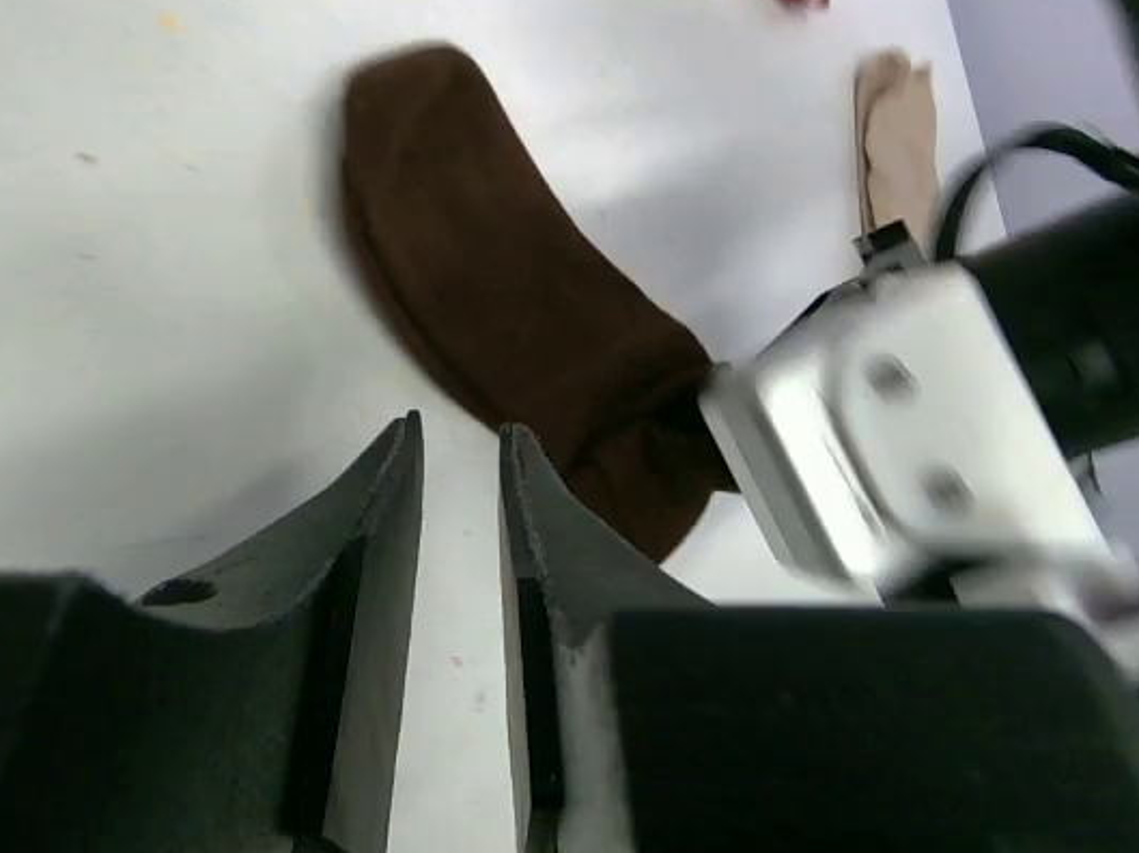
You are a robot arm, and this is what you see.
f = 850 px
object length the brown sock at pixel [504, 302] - 17.6 cm.
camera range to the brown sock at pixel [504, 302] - 26.4 cm.
